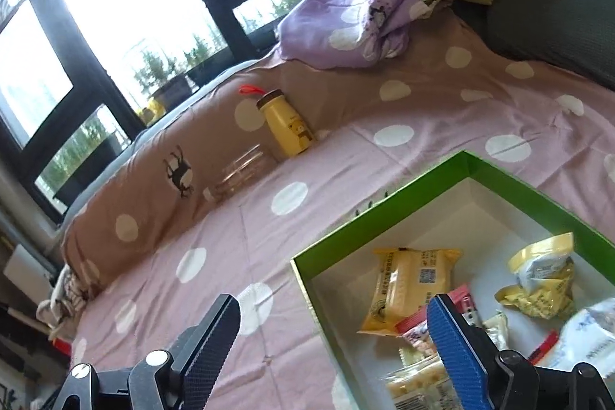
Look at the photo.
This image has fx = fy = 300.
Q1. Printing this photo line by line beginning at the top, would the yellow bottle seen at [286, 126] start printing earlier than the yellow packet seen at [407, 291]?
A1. yes

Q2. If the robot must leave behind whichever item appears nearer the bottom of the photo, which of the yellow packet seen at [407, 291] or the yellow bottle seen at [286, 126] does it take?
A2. the yellow bottle

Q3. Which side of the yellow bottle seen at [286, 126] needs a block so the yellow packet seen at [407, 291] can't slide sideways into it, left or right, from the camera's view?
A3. right

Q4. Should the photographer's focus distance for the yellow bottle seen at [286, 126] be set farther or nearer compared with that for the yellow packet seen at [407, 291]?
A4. farther

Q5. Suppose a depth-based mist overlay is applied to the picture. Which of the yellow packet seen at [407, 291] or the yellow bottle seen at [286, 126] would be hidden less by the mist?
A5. the yellow packet

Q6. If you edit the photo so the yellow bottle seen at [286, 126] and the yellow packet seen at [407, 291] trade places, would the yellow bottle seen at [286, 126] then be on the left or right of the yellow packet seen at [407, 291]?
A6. right

